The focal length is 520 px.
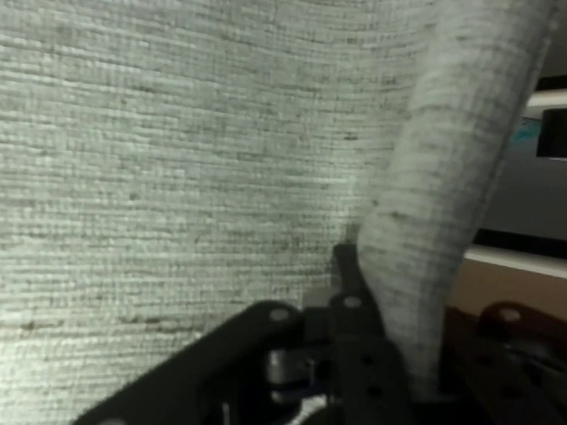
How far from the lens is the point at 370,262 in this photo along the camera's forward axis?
0.14 metres

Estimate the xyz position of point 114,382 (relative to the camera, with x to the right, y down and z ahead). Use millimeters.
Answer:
(-49, 50, 150)

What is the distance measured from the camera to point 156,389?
9.4 cm

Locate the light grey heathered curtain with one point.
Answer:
(107, 153)

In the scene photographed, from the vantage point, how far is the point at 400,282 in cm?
12.3

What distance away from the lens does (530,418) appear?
84 millimetres

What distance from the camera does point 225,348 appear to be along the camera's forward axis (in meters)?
0.11

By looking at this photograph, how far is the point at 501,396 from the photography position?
0.09m

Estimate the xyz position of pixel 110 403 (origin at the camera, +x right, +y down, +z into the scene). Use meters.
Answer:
(-0.031, 0.034, 0.091)

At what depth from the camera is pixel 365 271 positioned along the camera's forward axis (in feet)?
0.47

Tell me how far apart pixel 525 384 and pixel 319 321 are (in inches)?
1.89

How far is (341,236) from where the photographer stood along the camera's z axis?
0.573 ft

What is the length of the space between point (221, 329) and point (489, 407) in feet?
0.18

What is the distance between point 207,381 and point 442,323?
0.176 ft
